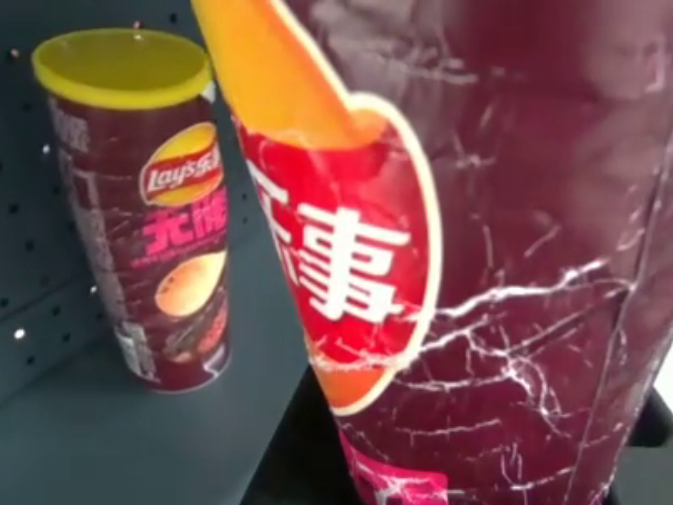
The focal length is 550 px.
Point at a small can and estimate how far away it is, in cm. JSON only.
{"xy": [126, 77], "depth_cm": 23.5}
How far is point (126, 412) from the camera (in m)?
0.34
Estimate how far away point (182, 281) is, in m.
0.31
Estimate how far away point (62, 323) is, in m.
0.34
